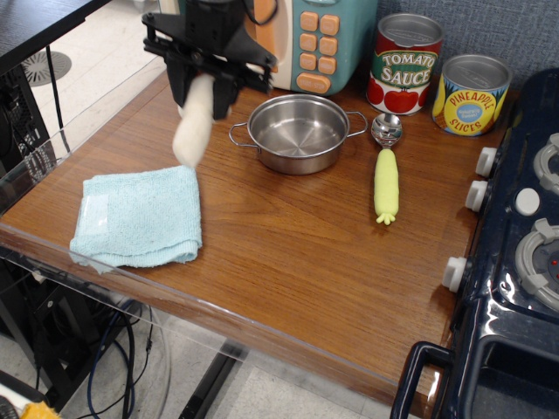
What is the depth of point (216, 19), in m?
0.349
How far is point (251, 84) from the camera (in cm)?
39.2
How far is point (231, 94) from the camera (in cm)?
39.4
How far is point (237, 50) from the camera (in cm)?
37.7
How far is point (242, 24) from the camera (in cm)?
39.3
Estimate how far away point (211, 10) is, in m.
0.345
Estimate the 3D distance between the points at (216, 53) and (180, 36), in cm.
2.9
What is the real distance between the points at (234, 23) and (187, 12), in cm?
3.6
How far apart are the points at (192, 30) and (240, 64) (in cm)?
4.2
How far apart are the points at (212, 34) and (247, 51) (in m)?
0.030
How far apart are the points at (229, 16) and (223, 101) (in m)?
0.069
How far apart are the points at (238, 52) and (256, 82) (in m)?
0.026
